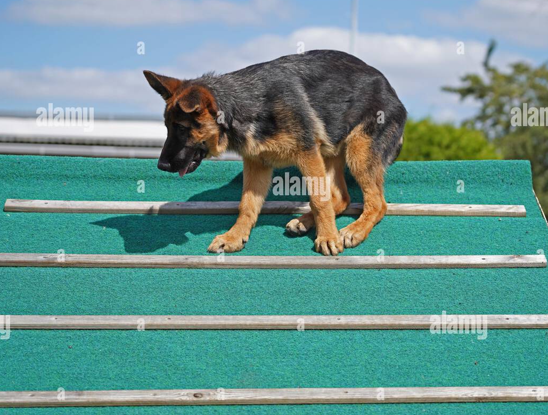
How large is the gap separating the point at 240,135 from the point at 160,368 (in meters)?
1.79

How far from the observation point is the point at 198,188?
6.40 meters

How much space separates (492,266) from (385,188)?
1.32 metres

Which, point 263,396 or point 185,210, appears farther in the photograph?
point 185,210

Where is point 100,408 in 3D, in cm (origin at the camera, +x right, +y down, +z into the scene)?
(-103, 120, 427)

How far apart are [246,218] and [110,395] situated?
6.17 ft

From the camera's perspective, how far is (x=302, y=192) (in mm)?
6402

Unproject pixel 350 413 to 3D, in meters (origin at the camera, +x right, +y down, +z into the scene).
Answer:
(0.46, 1.25, 4.30)

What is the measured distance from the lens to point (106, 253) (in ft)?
18.0

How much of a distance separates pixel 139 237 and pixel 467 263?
8.49ft

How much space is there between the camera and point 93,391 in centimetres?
433

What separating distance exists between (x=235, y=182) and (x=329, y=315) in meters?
2.03

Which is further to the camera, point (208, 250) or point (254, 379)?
point (208, 250)

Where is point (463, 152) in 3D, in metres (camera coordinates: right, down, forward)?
(2.91, -0.84, 10.79)

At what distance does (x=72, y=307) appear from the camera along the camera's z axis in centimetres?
499

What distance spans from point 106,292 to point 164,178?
1565 mm

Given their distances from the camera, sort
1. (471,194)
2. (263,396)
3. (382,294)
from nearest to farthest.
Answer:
(263,396), (382,294), (471,194)

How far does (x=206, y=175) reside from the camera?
6507 millimetres

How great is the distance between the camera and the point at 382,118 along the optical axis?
585 centimetres

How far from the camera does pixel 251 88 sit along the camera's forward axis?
17.8 ft

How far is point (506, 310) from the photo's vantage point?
200 inches

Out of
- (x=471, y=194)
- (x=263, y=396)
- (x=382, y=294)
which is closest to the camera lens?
(x=263, y=396)
